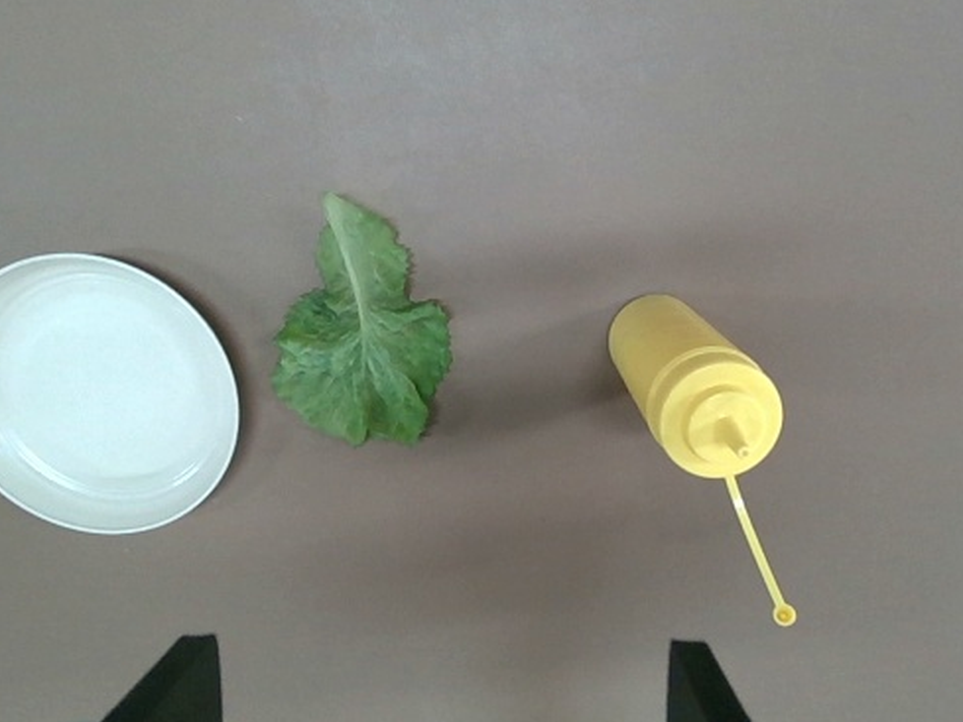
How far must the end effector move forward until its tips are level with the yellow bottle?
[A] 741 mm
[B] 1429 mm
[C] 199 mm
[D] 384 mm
C

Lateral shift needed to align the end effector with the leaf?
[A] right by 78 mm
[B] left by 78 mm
B

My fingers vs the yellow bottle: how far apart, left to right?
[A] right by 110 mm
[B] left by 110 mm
A

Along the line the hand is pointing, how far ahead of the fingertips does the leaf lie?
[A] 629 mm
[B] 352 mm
B

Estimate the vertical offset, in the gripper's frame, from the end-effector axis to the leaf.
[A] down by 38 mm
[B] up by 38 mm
B

